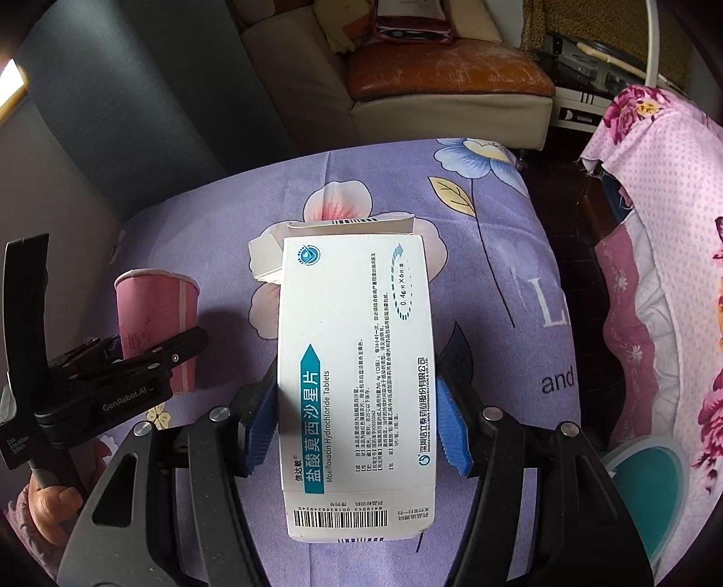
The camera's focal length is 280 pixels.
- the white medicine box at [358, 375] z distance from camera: 0.096 meters.
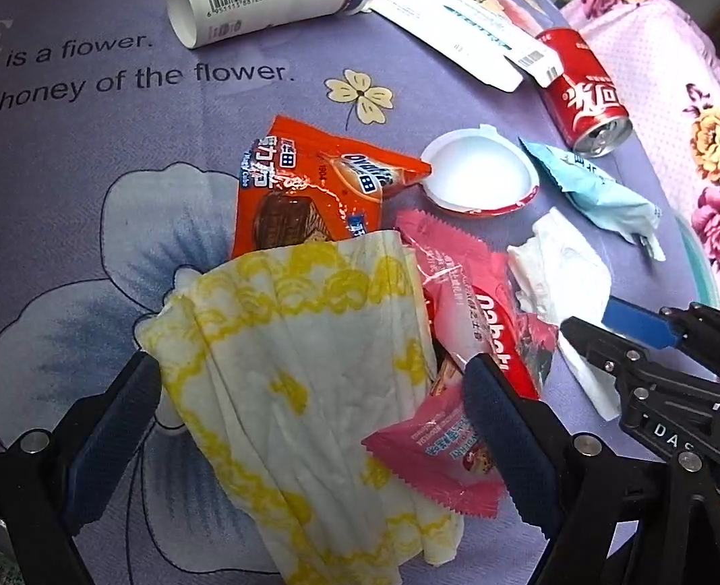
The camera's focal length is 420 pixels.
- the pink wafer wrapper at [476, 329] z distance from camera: 0.142 meters.
